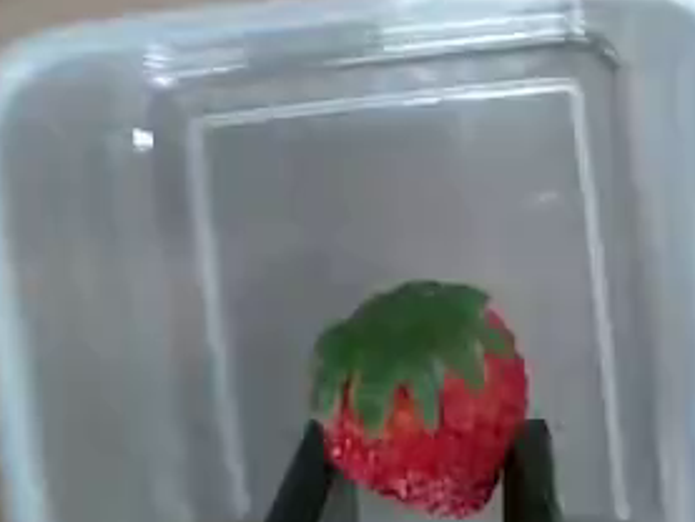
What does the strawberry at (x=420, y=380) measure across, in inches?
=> Around 1.3 in
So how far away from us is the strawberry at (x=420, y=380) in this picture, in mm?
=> Around 135 mm
